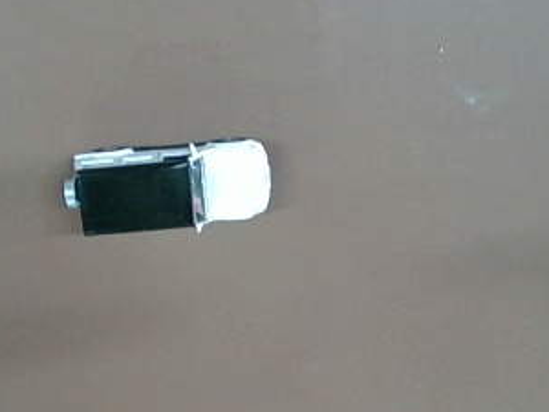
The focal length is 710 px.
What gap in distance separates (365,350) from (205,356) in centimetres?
11.7

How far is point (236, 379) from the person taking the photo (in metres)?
0.52

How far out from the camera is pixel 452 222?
1.683 feet

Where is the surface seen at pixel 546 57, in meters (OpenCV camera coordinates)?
(0.176, -0.096, 0.494)

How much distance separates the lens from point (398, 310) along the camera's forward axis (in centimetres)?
52.4

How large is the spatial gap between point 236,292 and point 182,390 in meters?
0.09

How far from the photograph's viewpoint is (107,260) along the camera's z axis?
489mm

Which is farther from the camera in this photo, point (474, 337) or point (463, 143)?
point (474, 337)

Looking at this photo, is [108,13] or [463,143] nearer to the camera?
[108,13]

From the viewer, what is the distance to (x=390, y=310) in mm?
523

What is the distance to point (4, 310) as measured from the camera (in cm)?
48.7

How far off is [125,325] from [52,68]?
0.19 m

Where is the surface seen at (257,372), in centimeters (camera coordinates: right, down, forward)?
(-1.4, 12.4, 52.2)

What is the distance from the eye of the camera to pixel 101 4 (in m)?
0.45

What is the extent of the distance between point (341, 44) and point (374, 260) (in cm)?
15.1

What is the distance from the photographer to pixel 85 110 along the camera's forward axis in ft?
1.52

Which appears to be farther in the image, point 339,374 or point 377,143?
point 339,374

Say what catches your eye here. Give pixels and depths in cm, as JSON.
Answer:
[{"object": "white jeep toy", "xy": [163, 191], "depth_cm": 44.3}]
